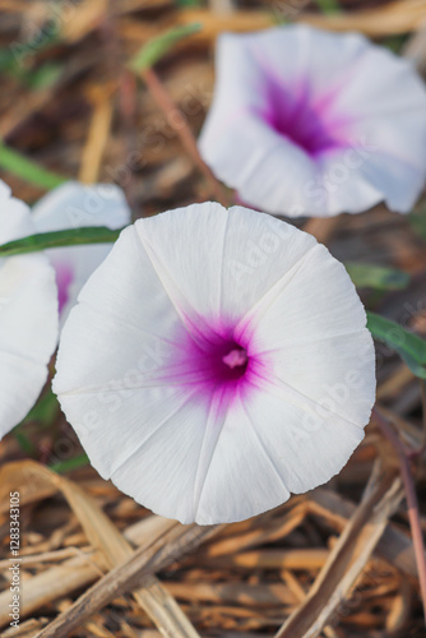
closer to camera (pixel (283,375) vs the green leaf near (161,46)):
pixel (283,375)
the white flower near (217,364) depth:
233 millimeters
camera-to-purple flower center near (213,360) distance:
233 millimeters
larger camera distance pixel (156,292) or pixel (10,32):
pixel (10,32)
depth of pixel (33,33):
377 millimeters
